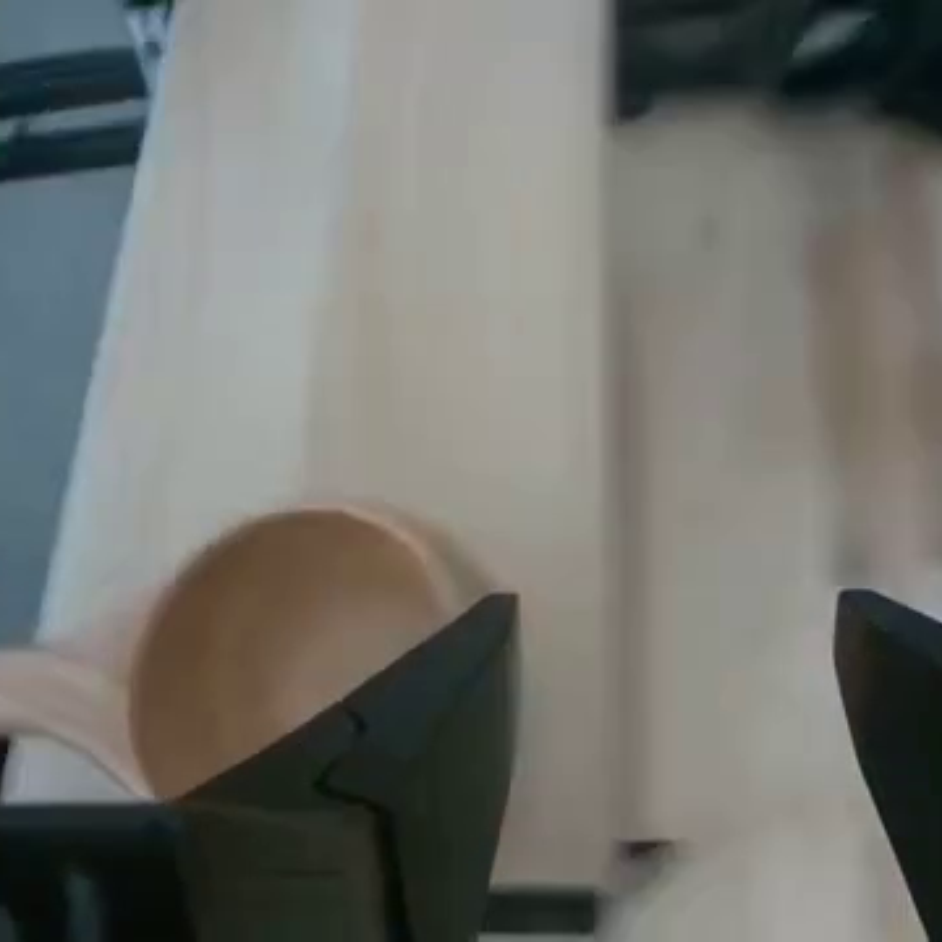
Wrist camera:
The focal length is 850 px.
If x-coordinates increased from the right edge toward the left edge, would the wooden cup have a lower x-coordinate than the handle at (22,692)?
yes
Sweeping the wooden cup away from the handle means moving it which way in the image, right or left?
right
